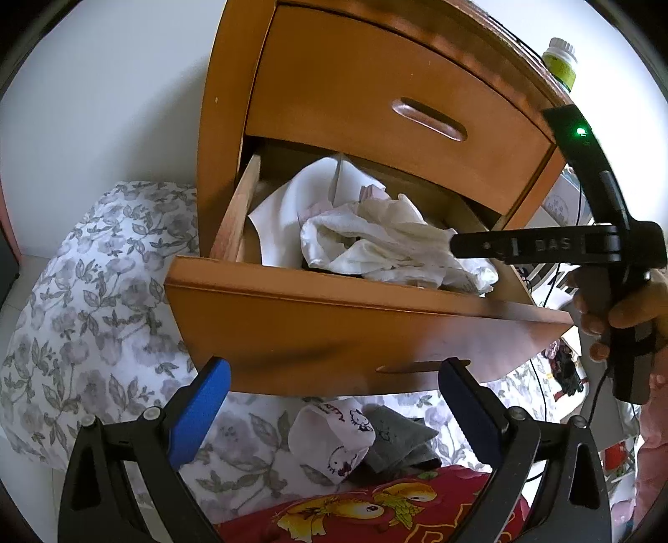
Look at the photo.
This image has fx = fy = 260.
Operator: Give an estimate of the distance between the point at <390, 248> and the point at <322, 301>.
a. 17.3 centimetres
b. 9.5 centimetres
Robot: b
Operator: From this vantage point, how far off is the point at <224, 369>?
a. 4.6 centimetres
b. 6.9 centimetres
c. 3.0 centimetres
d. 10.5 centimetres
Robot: d
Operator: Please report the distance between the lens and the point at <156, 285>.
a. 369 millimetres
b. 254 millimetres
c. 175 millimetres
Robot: a
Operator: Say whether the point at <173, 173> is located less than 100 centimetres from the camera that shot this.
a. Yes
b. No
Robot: a
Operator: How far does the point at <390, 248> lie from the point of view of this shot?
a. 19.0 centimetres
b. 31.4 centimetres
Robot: a
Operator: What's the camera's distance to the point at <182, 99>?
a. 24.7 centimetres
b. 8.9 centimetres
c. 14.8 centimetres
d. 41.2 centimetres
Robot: d
